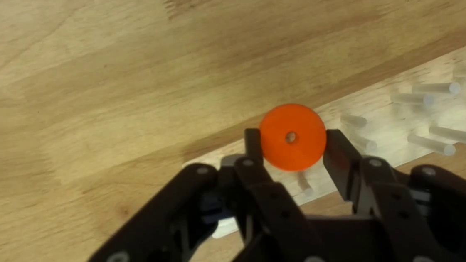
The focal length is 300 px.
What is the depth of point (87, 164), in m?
0.207
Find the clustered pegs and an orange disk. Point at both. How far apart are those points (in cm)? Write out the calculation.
Clustered pegs: pixel (455, 134), depth: about 18.2 cm
Orange disk: pixel (300, 146), depth: about 15.9 cm
Difference in the image plane: about 9.8 cm
Depth difference = 18.2 - 15.9 = 2.3 cm
Total distance = sqrt(difference in the image plane^2 + depth difference^2) = sqrt(9.8^2 + 2.3^2) = 10.1 cm
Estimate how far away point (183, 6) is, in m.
0.199
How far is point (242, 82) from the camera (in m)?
0.202
